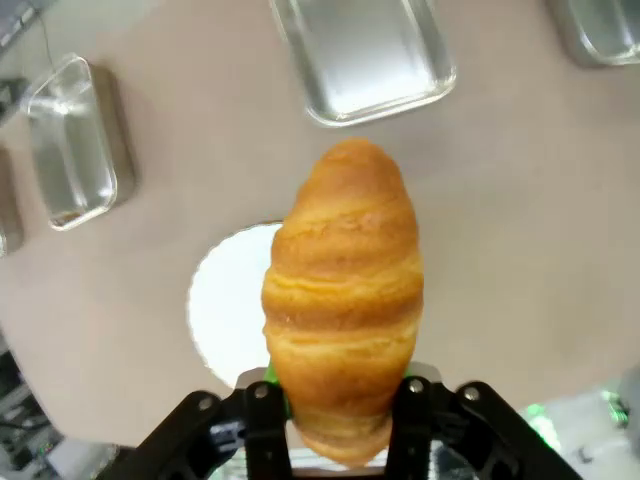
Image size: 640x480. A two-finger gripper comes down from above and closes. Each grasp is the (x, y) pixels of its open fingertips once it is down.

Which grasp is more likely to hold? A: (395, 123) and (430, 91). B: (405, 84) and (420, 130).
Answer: B

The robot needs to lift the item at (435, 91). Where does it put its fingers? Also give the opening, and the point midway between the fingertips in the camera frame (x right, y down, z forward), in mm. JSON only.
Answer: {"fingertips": [[388, 100], [398, 127]], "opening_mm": 26, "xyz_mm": [63, -117, 296]}

